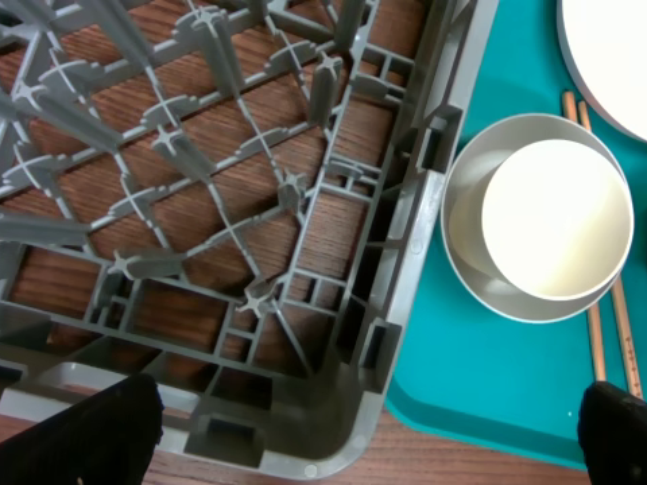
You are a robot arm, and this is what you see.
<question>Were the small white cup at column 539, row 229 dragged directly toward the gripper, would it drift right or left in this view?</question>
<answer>left</answer>
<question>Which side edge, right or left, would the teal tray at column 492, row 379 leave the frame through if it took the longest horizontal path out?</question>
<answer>left</answer>
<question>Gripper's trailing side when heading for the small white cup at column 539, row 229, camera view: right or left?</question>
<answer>left</answer>
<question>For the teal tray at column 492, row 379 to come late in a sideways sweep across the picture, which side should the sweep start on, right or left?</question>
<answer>left</answer>
